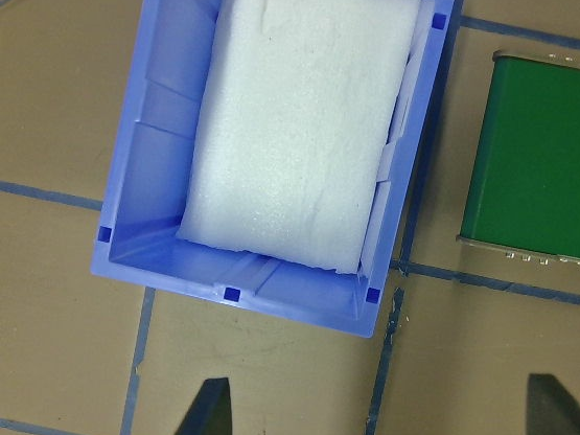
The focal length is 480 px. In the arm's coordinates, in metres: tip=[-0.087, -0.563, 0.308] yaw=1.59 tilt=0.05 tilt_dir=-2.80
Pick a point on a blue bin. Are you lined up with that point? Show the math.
Blue bin: at (138, 249)
Spot straight below the gripper: (356, 258)
Error right in the picture ≈ -0.168 m
Error up in the picture ≈ 0.020 m
Picture right, in the arm's axes = (cos(yaw), sin(yaw)) = (cos(1.59), sin(1.59)) = (-0.019, 1.000)
Picture up, in the arm's axes = (-sin(yaw), cos(yaw)) = (-1.000, -0.019)
Move = error right × picture right + error up × picture up = -0.168 × (-0.019, 1.000) + 0.020 × (-1.000, -0.019) = (-0.017, -0.168) m
Goal = tip + move = (-0.087, -0.563) + (-0.017, -0.168) = (-0.104, -0.731) m
Distance to move = √((-0.017)² + (-0.168)²) = 0.169 m
Lined up (within 0.02 m)? 0.169 ≥ 0.02, so no
